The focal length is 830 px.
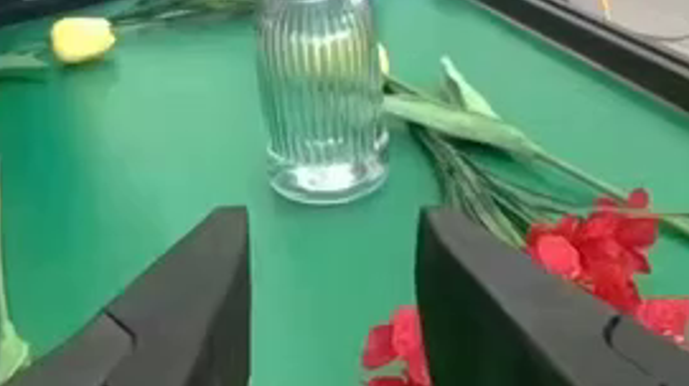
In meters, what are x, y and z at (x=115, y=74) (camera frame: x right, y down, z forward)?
(-0.166, -0.085, 0.578)

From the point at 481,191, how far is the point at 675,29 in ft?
8.355

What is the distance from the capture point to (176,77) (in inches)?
22.18

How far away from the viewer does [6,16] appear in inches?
26.86

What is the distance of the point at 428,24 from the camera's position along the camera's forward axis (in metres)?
0.604

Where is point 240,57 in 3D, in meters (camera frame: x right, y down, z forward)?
(-0.076, -0.098, 0.584)

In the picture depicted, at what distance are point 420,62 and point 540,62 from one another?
75 millimetres

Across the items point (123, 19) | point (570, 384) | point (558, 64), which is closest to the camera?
point (570, 384)

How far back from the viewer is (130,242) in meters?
0.401

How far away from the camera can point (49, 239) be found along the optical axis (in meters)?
0.409

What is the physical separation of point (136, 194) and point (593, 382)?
39.1 cm

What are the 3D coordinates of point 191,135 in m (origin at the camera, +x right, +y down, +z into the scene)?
(-0.093, -0.035, 0.489)

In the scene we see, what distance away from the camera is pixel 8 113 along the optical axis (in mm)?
540

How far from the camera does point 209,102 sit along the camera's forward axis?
0.524 metres

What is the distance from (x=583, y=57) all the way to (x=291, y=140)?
225mm

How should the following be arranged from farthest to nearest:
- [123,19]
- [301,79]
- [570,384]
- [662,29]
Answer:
[662,29] > [123,19] > [301,79] > [570,384]

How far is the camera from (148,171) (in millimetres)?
458

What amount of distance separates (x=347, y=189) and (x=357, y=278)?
62mm

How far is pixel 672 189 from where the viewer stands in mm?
404

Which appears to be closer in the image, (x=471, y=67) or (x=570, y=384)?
(x=570, y=384)

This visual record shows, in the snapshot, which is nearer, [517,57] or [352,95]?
[352,95]

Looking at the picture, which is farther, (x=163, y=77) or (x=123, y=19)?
(x=123, y=19)
